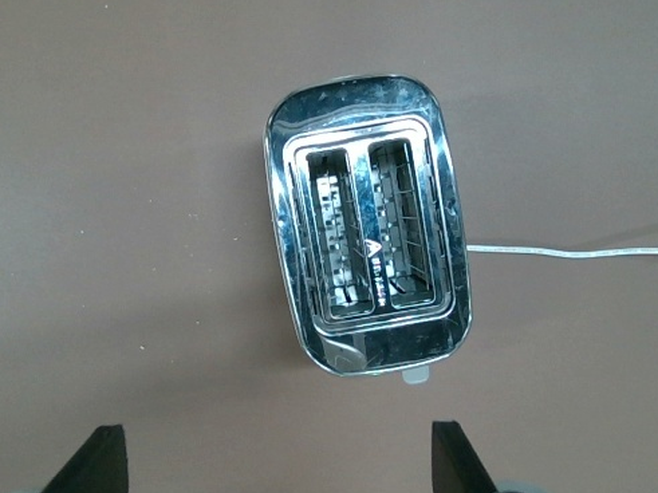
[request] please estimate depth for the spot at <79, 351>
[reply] 61.0 cm
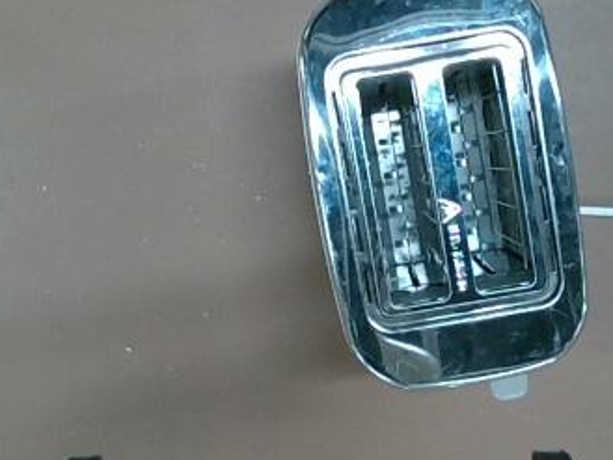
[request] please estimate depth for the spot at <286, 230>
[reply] 61.5 cm
